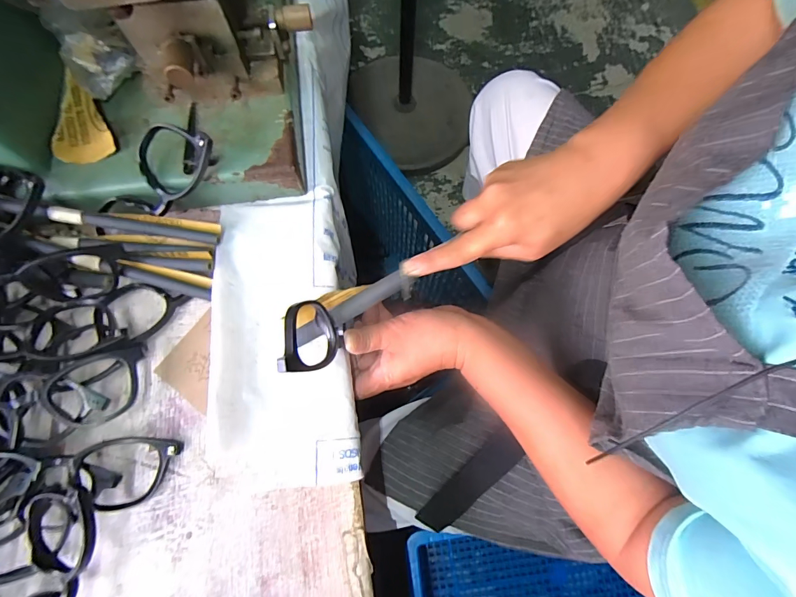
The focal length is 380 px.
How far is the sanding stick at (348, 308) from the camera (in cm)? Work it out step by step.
Opposite edges: (297, 334), (414, 279)
Physical size ≈ 10.1 cm
Apparent size = sqrt((414 - 297)^2 + (334 - 279)^2) = 129 px
Distance from the camera = focal length * physical size / apparent size = 380 * 10.1 / 129 = 29.8 cm
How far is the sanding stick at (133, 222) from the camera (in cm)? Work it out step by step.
Opposite edges: (43, 210), (221, 235)
Physical size ≈ 14.1 cm
Apparent size = sqrt((221 - 43)^2 + (235 - 210)^2) = 180 px
Distance from the camera = focal length * physical size / apparent size = 380 * 14.1 / 180 = 29.8 cm
